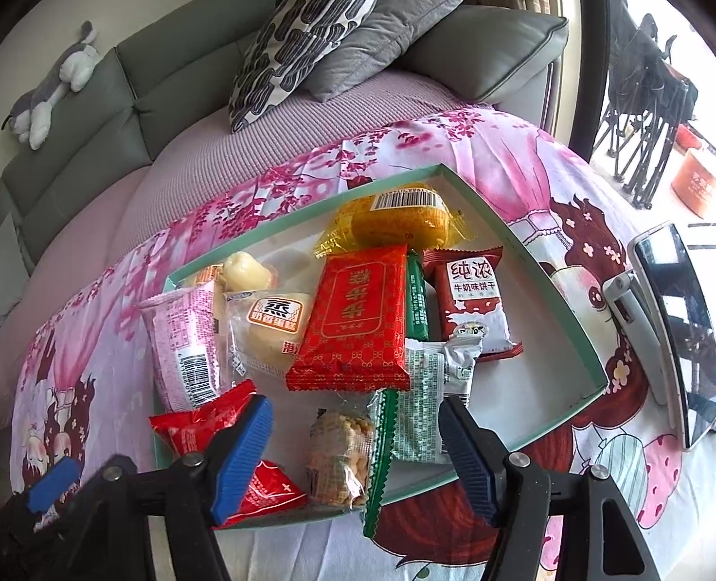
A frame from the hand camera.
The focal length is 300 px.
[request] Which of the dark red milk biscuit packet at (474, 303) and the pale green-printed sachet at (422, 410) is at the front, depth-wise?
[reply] The pale green-printed sachet
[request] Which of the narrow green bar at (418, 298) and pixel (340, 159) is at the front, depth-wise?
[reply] The narrow green bar at (418, 298)
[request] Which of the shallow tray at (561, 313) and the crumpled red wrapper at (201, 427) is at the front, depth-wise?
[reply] The crumpled red wrapper
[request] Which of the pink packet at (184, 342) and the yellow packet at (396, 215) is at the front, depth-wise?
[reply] The pink packet
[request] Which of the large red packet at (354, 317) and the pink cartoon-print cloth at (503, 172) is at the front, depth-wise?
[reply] The large red packet
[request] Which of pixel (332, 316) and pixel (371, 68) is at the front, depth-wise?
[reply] Pixel (332, 316)
